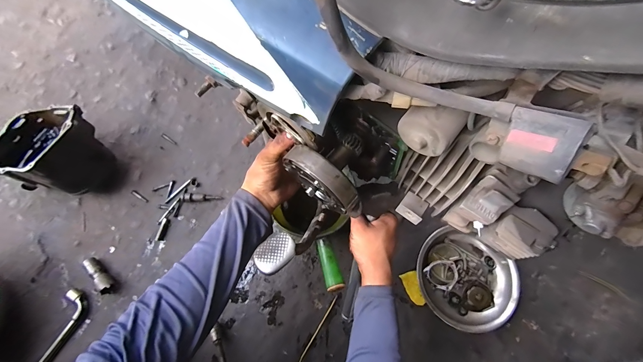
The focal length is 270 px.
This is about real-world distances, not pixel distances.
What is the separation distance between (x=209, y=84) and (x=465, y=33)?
0.320 meters

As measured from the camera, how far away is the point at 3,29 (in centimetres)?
78.0

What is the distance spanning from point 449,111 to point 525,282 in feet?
1.917

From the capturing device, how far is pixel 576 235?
2.162 feet

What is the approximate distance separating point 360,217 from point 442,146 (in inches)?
7.38

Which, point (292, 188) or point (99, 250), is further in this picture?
point (99, 250)

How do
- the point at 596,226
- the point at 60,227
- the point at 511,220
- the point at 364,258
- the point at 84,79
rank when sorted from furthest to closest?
the point at 84,79 → the point at 60,227 → the point at 364,258 → the point at 511,220 → the point at 596,226

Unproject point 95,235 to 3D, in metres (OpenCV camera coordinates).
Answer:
(-0.508, 0.123, 0.616)

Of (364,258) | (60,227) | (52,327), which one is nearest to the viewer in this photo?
(364,258)

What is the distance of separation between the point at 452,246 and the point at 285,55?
1.862ft

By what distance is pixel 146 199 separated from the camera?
2.122ft

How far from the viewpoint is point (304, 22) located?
0.198 m

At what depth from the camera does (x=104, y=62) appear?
763 mm

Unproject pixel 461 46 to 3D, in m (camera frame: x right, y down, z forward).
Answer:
(0.086, -0.082, 0.168)

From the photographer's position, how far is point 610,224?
7.63 inches

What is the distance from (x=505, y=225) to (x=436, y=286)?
363 millimetres

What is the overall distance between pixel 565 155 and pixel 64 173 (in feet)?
2.525

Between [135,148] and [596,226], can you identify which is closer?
[596,226]

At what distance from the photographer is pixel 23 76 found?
0.728 m

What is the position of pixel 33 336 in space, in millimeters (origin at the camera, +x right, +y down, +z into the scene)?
(-587, 316, 558)

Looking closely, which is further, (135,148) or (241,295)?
(135,148)

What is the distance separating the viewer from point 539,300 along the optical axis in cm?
59.7

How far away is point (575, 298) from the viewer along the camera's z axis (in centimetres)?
60.2
